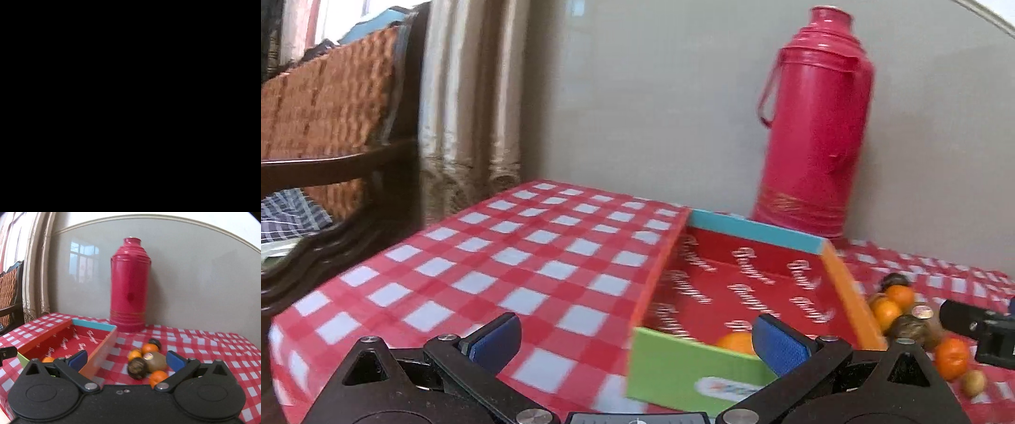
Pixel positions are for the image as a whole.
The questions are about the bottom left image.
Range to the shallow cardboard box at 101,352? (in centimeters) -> The depth is 25.5cm.
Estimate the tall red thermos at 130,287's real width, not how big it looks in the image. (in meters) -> Around 0.136m across.
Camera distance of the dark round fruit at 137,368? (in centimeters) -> Close to 22.9cm.
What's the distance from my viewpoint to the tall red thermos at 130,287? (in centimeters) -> Its depth is about 37.1cm.
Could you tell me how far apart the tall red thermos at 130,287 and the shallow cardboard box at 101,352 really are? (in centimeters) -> About 22.0cm, straight-line.
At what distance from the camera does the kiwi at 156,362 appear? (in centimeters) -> Approximately 24.0cm.
